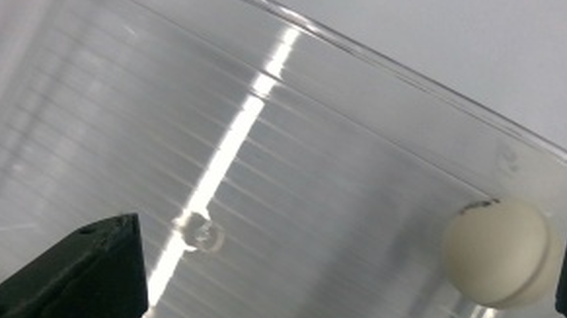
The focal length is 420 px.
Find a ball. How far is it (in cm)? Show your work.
Pixel: (493, 250)
Opposite edges: (502, 199), (502, 309)
Size in pixels = 309 - 199 = 110 px
Real size ≈ 3.7 cm
Depth = focal length × real size / size in pixels = 420 × 3.7 / 110 = 14.1 cm
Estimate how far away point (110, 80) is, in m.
0.202
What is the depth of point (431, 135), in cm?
18.2
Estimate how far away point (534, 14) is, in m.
0.178
